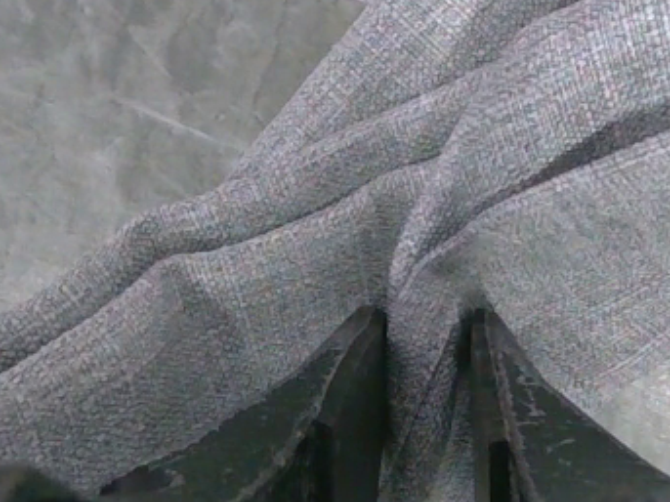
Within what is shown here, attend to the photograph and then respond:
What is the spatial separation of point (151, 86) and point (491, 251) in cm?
7.1

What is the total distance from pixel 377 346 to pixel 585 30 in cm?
5.8

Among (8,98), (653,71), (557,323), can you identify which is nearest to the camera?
(653,71)

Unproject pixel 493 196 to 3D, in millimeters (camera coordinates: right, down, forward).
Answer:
(26, -9, 134)

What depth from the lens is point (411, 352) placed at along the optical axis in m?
0.14

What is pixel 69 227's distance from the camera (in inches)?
6.63

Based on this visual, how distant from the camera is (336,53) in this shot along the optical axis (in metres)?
0.15

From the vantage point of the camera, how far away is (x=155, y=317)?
0.491ft

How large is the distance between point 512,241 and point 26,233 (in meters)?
0.09

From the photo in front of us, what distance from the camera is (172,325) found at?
0.493 feet

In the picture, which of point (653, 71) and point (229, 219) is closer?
point (653, 71)

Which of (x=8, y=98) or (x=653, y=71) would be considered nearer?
(x=653, y=71)

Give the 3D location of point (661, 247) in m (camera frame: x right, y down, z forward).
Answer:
(0.054, -0.001, 0.133)

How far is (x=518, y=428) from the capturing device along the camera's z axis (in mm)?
89

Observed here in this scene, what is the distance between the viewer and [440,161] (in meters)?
0.14

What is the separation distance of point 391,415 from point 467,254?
0.03 metres

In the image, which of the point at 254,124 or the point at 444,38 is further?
the point at 254,124

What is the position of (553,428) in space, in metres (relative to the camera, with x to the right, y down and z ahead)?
(0.024, 0.019, 0.089)

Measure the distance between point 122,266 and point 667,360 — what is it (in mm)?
99

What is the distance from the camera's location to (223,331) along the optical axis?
152mm

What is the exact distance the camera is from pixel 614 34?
0.12 metres

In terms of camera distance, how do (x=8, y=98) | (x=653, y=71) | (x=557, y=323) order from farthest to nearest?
(x=8, y=98) > (x=557, y=323) > (x=653, y=71)
